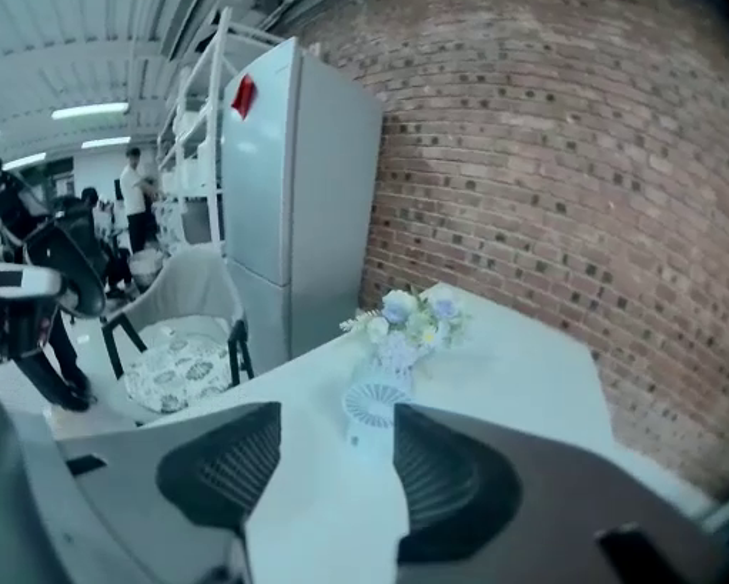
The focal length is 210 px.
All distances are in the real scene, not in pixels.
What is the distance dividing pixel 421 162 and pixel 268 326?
1.022 metres

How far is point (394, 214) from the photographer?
3.507 ft

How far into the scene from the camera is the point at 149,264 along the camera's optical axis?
152.1cm

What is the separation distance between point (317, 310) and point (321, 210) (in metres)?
0.450

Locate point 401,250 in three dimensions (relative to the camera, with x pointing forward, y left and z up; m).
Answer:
(1.101, -0.192, 0.212)

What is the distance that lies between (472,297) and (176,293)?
3.808ft

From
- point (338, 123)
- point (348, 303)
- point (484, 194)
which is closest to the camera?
point (338, 123)

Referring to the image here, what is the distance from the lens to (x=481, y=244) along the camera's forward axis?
871mm

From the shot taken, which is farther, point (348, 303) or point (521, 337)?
point (348, 303)

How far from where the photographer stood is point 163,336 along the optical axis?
1182mm

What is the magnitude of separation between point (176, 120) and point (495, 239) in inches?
94.35

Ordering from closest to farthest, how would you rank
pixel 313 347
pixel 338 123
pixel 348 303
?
pixel 338 123 < pixel 313 347 < pixel 348 303

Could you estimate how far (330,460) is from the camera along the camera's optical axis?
217 mm

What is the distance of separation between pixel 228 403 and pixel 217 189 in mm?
1036

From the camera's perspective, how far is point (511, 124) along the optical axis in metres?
0.656

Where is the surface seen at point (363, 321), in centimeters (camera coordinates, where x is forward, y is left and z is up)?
(38.0, 0.2, -5.3)

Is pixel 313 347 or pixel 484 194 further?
pixel 313 347

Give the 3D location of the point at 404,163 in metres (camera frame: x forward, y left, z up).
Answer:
(0.961, -0.204, 0.620)

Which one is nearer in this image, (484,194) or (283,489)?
(283,489)

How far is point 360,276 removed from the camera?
120.5 centimetres

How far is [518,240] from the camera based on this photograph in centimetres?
77.8

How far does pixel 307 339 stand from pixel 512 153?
3.918 ft

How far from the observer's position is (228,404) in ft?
0.809
